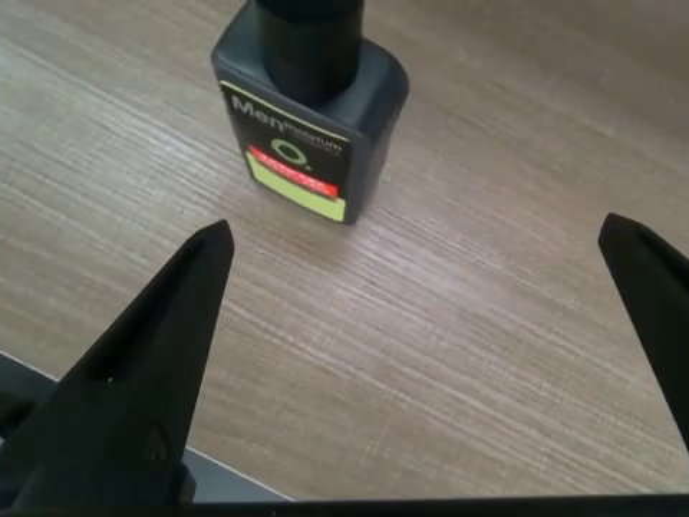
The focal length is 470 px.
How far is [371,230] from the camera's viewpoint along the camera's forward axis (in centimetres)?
25.1

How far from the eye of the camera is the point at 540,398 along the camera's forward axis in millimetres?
235

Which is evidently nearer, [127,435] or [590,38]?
[127,435]

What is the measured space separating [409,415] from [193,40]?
9.34 inches

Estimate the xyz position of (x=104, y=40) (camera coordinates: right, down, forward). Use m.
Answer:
(-0.133, -0.121, 0.265)

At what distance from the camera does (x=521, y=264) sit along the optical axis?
25.2 cm

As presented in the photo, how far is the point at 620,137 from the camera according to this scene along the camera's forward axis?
10.83 inches

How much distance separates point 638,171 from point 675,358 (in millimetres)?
228

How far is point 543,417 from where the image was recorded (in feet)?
0.764

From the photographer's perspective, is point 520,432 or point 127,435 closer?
point 127,435

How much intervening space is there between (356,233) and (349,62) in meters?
0.108

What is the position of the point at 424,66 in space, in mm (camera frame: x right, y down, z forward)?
(48, -115, 276)

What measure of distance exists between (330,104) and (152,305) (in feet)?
0.338

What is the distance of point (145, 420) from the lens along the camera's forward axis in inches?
3.02

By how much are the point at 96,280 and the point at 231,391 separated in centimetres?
8.6

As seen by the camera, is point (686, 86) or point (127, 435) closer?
point (127, 435)

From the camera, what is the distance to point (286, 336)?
9.25 inches

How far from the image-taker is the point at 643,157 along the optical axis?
0.894ft

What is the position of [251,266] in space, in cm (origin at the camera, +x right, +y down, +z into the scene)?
(-4.7, 0.4, 24.2)

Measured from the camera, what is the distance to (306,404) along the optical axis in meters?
0.228

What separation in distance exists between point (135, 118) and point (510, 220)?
21.2 cm
